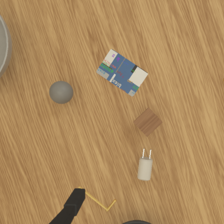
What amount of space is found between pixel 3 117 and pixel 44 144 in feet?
0.324

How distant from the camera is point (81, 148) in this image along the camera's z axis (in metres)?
0.453

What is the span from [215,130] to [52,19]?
1.241ft

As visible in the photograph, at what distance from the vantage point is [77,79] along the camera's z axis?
450mm

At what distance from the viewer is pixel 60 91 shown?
0.412 metres

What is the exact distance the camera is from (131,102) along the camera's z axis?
1.426 feet

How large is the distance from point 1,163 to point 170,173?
33.7 cm

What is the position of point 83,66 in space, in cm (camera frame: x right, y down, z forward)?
(-5.4, -8.7, 44.7)

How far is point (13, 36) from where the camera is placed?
0.467 m

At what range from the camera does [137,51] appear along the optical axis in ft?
1.410

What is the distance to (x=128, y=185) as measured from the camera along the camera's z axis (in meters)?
0.441

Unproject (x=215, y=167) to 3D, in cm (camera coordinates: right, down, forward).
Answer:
(19.6, 10.4, 41.3)

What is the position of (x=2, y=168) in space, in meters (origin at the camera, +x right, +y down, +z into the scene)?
(-0.218, 0.113, 0.480)

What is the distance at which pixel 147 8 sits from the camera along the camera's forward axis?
0.424 m

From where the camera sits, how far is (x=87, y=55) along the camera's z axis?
445 mm
